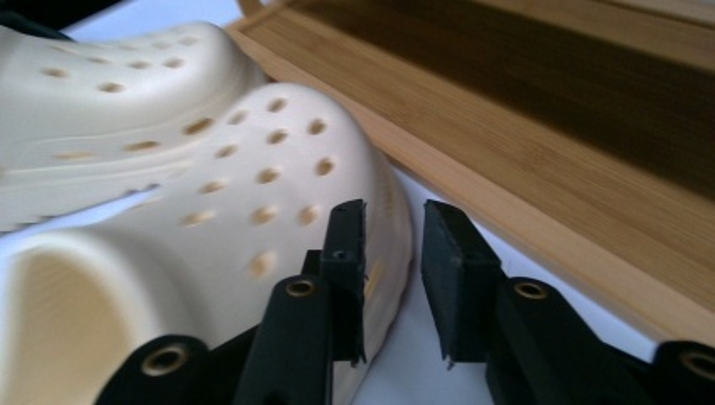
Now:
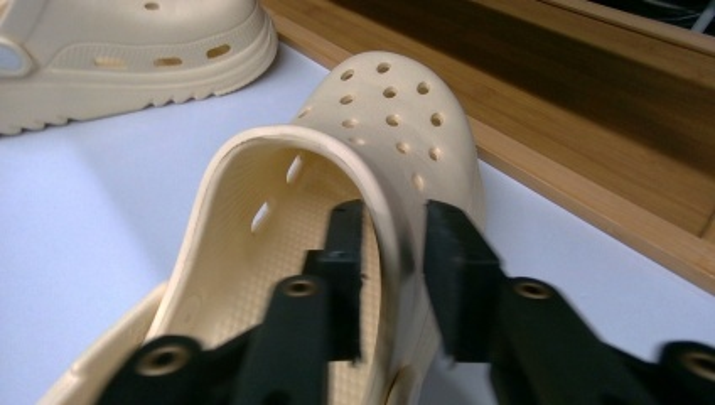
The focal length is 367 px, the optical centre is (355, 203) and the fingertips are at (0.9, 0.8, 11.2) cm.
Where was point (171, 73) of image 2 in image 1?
[147, 157]
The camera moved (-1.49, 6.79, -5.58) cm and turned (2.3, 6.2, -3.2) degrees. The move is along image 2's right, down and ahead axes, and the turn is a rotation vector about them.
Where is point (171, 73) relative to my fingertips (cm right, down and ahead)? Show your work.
Same point in image 1: (147, 157)
Lens distortion: small
Without the rotation = (147, 157) rotated by (-2.3, -6.2, 3.2) degrees = (95, 156)
Shift in y = 156 − 73 = 83 px
Pixels from centre = 156 − 203 = -47 px
Depth = (focal length × move down − pixels from centre × move ahead) ÷ shift = (367 × 6.79 − (-47) × (-5.58)) ÷ 83 = (2491.93 − 262.26) ÷ 83 = 2229.67 ÷ 83 = 26.9 cm
Right of the camera ≈ -13.7 cm
Down from the camera ≈ -9.6 cm
From the fingertips = (right, down, depth) − fingertips = (-13.7, -9.6, 26.9) − (0.9, 0.8, 11.2) = (-14.6, -10.4, 15.7) cm
Between the fingers? no
